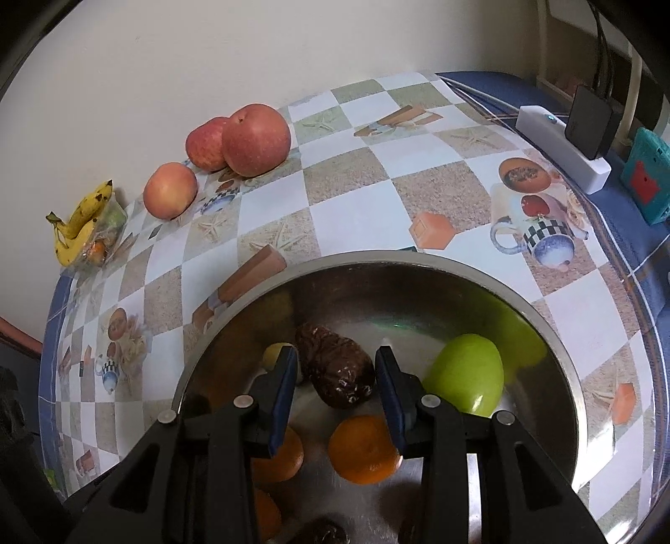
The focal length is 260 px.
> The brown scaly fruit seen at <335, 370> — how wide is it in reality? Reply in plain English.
Edge to edge, the brown scaly fruit seen at <335, 370> spans 0.029 m.
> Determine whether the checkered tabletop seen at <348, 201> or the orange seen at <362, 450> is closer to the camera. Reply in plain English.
Between the orange seen at <362, 450> and the checkered tabletop seen at <348, 201>, the nearer to the camera turns out to be the orange.
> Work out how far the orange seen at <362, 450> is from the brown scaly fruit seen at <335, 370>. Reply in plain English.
Straight-line distance, the orange seen at <362, 450> to the brown scaly fruit seen at <335, 370>: 0.038 m.
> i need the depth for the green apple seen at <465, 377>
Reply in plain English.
The estimated depth of the green apple seen at <465, 377> from the camera is 0.091 m.
